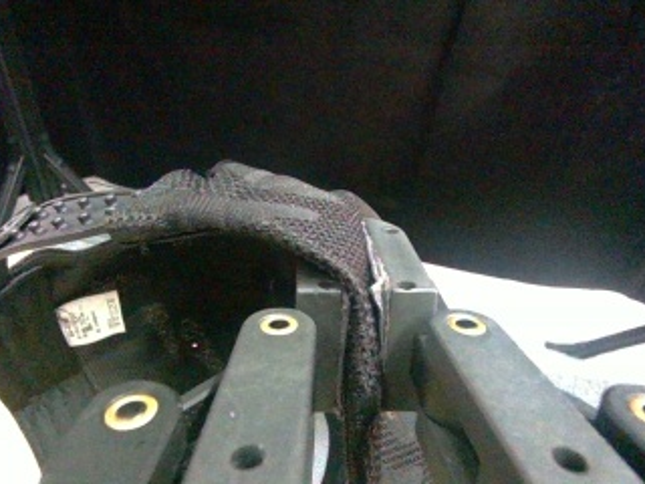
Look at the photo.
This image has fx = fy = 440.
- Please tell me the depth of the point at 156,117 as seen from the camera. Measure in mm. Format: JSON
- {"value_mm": 1336}
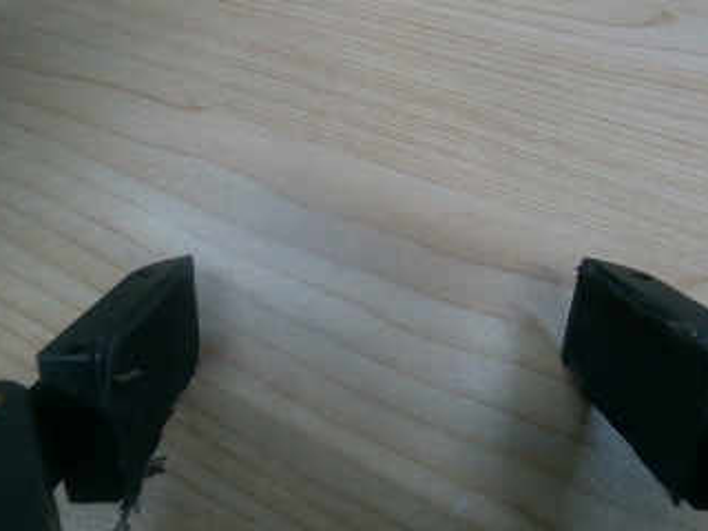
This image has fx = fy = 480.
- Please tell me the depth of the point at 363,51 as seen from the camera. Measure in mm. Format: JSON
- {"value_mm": 163}
